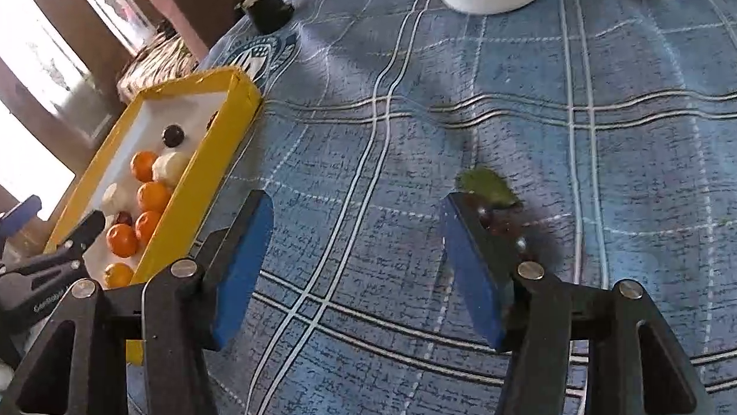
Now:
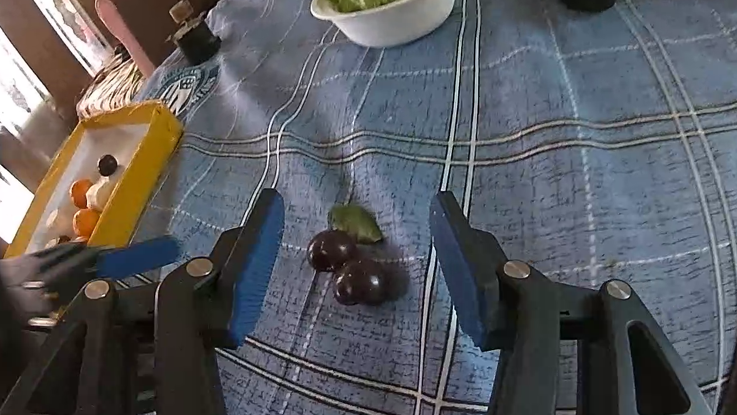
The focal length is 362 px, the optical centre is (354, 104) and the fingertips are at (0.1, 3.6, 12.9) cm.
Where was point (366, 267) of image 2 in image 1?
[514, 229]
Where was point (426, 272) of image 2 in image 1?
[574, 229]
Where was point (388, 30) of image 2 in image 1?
out of view
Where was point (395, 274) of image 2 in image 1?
[537, 236]
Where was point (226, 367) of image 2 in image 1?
[342, 350]
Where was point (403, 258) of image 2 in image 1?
[546, 218]
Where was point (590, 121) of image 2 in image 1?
[695, 92]
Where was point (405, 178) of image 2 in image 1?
[537, 140]
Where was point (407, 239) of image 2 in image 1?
[550, 198]
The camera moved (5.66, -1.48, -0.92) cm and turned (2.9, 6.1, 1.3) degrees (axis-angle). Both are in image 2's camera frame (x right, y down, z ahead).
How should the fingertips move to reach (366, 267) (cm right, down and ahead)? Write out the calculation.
Same point in image 1: (514, 229)
Lens distortion: too large to triangulate
Depth by eye ≈ 17.2 cm
Right of the camera ≈ 0.6 cm
Down from the camera ≈ 8.4 cm
From the fingertips = (right, down, depth) − fingertips = (0.6, 8.4, 17.2) − (0.1, 3.6, 12.9) = (0.5, 4.8, 4.3) cm
Between the fingers? no
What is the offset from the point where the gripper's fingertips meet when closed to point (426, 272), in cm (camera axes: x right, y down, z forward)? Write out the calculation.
Same point in image 1: (574, 229)
Lens distortion: too large to triangulate
Depth by eye ≈ 16.2 cm
Right of the camera ≈ 3.5 cm
Down from the camera ≈ 8.3 cm
From the fingertips = (right, down, depth) − fingertips = (3.5, 8.3, 16.2) − (0.1, 3.6, 12.9) = (3.4, 4.7, 3.3) cm
Between the fingers? no
